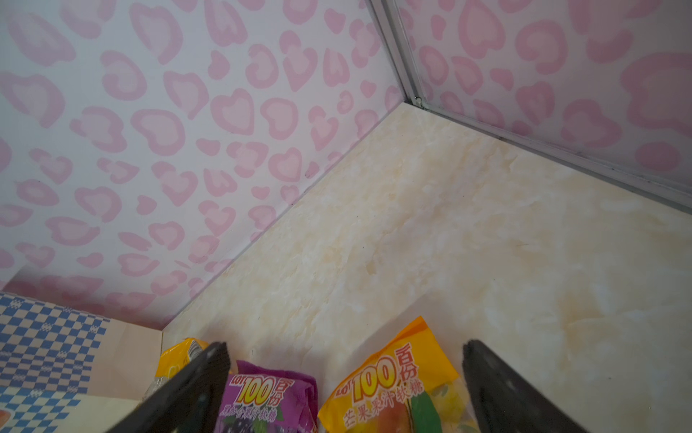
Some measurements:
Does moving the purple packet at (270, 399) leftward, as the camera sees it, eat into the gap between it and the large yellow packet at (404, 393)?
A. no
B. yes

A.

Would a robot be mistaken if it reported that the large yellow packet at (404, 393) appears right of the purple packet at (270, 399) in the camera image?
A. no
B. yes

A.

